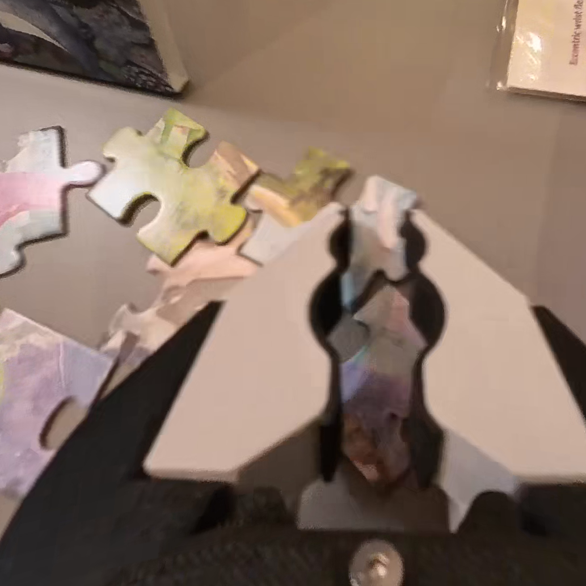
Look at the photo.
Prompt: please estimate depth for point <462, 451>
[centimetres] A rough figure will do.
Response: 7 centimetres

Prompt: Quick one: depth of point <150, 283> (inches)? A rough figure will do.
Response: 7 inches

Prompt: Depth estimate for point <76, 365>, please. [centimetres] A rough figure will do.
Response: 17 centimetres

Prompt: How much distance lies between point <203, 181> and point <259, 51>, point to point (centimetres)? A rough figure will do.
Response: 6 centimetres

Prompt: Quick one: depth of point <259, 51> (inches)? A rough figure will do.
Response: 7 inches

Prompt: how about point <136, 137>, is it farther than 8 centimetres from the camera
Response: yes

